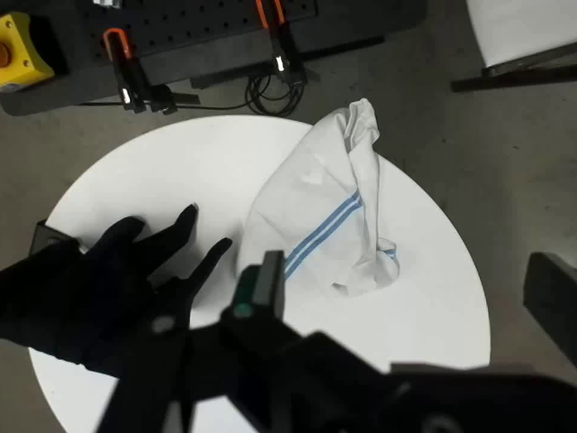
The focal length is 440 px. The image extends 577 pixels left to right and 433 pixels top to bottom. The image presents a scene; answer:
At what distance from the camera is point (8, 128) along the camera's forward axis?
173.9 cm

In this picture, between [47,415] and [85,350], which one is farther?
[47,415]

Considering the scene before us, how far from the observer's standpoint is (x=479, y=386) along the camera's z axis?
9.0 centimetres

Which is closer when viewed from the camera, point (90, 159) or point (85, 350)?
point (85, 350)

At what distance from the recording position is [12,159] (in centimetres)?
177.4

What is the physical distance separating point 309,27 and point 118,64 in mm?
255

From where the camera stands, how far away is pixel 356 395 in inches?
3.19

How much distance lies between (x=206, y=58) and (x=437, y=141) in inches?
41.88

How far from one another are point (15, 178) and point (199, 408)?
1351 millimetres

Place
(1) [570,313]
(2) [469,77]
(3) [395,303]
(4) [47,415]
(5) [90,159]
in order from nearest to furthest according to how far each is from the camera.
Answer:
(1) [570,313], (3) [395,303], (2) [469,77], (5) [90,159], (4) [47,415]

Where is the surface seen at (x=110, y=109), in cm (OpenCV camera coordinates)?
(-64.3, -39.0, 165.8)

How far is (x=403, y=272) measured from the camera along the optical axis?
2.575 ft

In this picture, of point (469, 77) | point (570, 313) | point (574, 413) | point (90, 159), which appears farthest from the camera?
point (90, 159)

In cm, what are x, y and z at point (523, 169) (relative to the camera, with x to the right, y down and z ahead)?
(80.3, -16.1, 145.0)

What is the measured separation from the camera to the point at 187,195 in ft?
2.708

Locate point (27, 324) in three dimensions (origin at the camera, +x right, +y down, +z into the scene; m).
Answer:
(-0.348, 0.145, 0.620)

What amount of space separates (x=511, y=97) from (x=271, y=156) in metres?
1.022

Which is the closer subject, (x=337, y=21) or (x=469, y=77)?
(x=337, y=21)

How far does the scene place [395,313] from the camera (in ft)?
2.649

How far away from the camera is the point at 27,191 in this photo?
71.07 inches

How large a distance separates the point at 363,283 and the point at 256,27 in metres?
0.423

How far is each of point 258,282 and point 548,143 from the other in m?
1.579

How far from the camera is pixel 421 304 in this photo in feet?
2.610
